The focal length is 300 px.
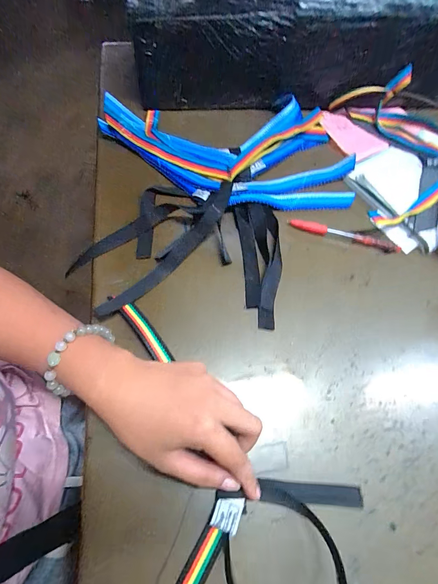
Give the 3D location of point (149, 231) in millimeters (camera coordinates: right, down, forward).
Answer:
(-81, -70, 349)

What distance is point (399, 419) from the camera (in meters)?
0.278

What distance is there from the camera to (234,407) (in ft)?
0.765

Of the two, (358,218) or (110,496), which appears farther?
(358,218)

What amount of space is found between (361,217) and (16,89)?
49.6cm

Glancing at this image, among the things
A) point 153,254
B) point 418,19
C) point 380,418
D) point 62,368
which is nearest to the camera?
point 62,368

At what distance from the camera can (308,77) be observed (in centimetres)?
43.3

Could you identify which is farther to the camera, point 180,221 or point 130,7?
point 130,7

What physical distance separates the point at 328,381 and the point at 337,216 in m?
0.211

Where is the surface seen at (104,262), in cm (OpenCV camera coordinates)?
(-12.7, -3.2, 33.3)

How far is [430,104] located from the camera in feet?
1.524

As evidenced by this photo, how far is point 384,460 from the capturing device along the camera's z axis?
263mm

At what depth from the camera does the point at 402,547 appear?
0.236 metres

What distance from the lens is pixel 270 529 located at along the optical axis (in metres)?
0.236

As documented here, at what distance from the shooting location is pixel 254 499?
23.7 centimetres

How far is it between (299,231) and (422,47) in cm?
31.8

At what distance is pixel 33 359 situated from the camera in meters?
0.257

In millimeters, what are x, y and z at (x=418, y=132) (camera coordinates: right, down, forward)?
(292, -233, 441)

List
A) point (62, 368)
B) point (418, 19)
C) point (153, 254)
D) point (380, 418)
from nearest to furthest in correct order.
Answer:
point (62, 368) → point (380, 418) → point (153, 254) → point (418, 19)

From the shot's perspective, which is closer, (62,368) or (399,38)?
(62,368)

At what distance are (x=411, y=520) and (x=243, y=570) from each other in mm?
141

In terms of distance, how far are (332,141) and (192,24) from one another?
24.1 centimetres

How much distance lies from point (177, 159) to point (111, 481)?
0.363 m
